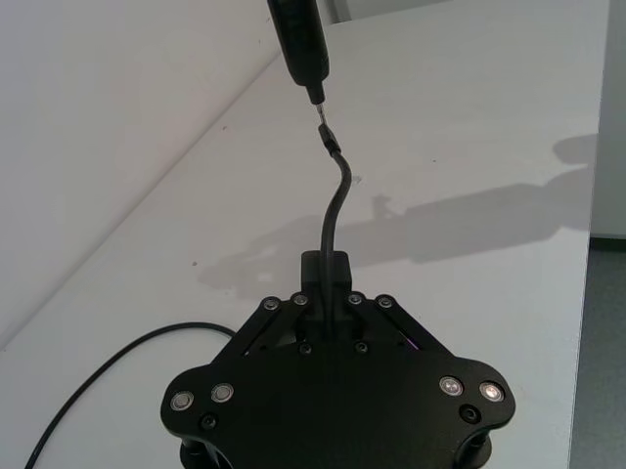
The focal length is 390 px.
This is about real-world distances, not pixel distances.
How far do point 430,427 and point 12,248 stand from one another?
0.469 meters

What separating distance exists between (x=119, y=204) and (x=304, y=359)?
0.492 meters

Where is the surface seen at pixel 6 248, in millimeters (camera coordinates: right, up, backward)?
(-324, -21, -400)

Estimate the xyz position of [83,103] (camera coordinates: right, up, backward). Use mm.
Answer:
(-285, 155, -471)

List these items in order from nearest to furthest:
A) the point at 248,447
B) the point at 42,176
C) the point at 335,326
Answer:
the point at 248,447 → the point at 335,326 → the point at 42,176

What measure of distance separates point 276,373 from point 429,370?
0.144 ft

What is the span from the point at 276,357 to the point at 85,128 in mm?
481

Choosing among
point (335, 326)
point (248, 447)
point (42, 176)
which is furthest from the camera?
point (42, 176)

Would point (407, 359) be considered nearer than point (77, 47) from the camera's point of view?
Yes

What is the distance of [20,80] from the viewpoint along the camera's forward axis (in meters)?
0.410

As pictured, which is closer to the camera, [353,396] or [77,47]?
[353,396]

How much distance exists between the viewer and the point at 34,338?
378 millimetres

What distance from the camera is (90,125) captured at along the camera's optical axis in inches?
18.90

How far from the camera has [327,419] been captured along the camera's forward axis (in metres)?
0.097

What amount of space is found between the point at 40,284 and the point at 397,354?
458mm

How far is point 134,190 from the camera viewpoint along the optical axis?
0.543 m

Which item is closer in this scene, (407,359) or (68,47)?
(407,359)

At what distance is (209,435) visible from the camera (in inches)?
3.66

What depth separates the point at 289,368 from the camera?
4.36 inches

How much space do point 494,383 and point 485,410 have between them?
0.035 feet

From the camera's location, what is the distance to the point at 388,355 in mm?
115

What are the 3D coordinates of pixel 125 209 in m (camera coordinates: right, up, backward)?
(-0.262, 0.026, -0.531)

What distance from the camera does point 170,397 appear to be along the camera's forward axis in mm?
103
